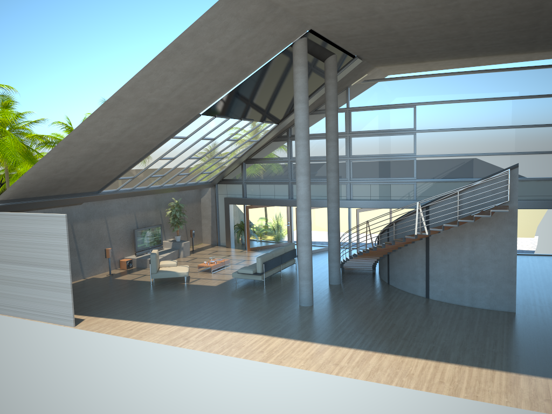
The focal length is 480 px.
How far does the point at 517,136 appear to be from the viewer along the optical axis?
16.2 meters

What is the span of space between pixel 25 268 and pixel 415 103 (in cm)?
1346

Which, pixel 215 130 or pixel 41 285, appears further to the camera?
pixel 215 130

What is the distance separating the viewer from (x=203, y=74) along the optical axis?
11.4 meters

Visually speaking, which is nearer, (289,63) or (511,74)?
(289,63)

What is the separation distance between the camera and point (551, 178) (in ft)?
52.5

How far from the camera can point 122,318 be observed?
39.8 ft

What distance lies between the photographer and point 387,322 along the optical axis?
11.3 m

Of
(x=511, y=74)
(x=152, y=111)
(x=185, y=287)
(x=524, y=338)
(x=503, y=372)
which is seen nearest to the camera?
(x=503, y=372)

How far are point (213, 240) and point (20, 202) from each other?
34.2 ft

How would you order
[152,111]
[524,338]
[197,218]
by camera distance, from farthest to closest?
1. [197,218]
2. [152,111]
3. [524,338]

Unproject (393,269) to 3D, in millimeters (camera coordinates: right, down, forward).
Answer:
(3515, 1874, 14266)

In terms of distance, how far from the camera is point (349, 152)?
59.7ft

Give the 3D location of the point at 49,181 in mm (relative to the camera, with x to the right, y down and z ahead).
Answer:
(-6130, -680, 12959)

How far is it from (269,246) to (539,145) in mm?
11152

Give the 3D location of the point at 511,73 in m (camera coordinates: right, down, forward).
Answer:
(7.92, -4.49, 16.09)

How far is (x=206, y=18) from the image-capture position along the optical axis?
9.23 m

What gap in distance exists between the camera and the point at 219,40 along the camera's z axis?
10.2 metres

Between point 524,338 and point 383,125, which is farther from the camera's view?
point 383,125

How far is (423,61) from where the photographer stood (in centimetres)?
1658

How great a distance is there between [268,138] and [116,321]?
959 centimetres

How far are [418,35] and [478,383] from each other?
904cm

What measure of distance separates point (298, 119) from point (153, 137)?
14.0 ft
